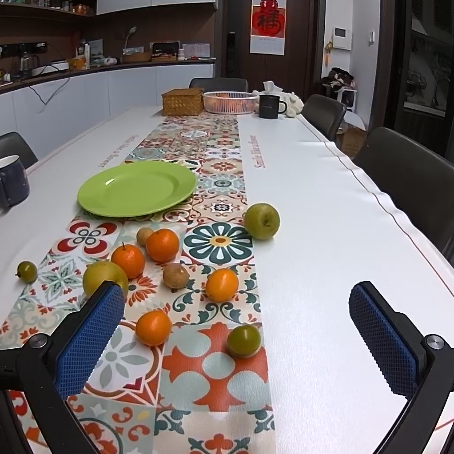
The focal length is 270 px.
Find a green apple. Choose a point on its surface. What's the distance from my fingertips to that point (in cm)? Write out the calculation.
Where the fingertips would meet: at (239, 277), depth ≈ 12.9 cm
Green apple: at (260, 219), depth ≈ 35.2 cm
Ahead = object depth - fingertip depth = 35.2 - 12.9 = 22.3 cm
Right of the fingertips ≈ 3.0 cm
Down from the fingertips ≈ -1.4 cm
Straight-line distance = √(ahead² + right² + down²) = √(22.3² + 3.0² + (-1.4)²) = 22.5 cm
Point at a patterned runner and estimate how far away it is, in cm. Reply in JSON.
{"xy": [177, 405], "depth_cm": 16.9}
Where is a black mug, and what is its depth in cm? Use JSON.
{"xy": [9, 185], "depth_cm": 39.9}
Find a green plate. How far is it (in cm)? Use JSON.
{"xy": [135, 189], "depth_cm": 48.4}
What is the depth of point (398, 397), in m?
0.16
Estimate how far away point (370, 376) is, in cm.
19.0
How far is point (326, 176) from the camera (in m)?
0.58
